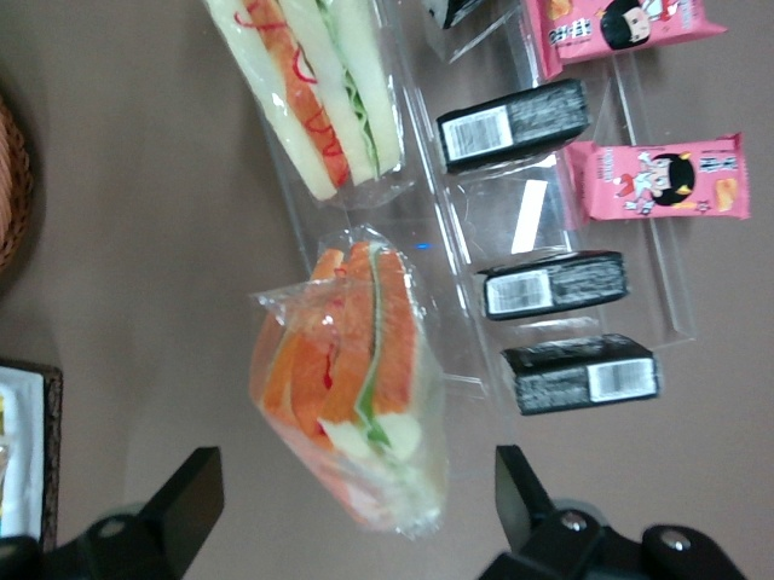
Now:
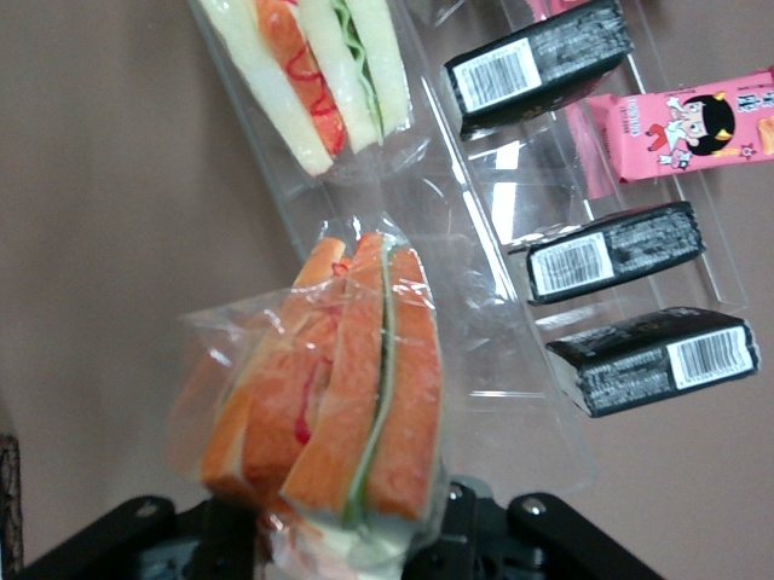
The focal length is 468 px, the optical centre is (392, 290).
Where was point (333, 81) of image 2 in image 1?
[340, 135]
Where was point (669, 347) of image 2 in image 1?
[589, 367]
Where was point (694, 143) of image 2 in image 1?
[658, 194]
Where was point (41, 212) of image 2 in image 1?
[99, 183]
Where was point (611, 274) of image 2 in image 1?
[549, 304]
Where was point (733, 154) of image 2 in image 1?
[690, 207]
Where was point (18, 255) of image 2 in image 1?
[76, 218]
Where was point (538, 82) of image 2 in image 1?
[510, 142]
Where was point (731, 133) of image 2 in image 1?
[690, 189]
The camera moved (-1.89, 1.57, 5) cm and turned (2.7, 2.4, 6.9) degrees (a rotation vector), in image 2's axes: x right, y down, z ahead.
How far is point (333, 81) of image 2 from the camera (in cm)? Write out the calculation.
Same point in image 1: (340, 135)
Lens distortion: small
Corrected for the turn = (340, 135) rotated by (-2.7, -2.4, -6.9) degrees = (304, 167)
Disparity in y = 167 - 81 = 86 px
Pixels from centre = 167 - 290 = -123 px
Depth = (focal length · move down - pixels from centre · move ahead) / disparity = (468 · 1.57 - (-123) · 5) / 86 = (734.76 - (-615)) / 86 = 1349.76 / 86 = 15.7 cm
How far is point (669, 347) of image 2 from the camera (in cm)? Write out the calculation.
Same point in image 1: (589, 367)
Lens distortion: small
Corrected for the turn = (589, 367) rotated by (-2.7, -2.4, -6.9) degrees = (577, 365)
Disparity in x = 577 - 669 = -92 px
Pixels from centre = 577 - 392 = 185 px
Depth = (focal length · move right - pixels from centre · move ahead) / disparity = (468 · (-1.89) - 185 · 5) / (-92) = (-884.52 - 925) / (-92) = -1809.52 / (-92) = 19.7 cm
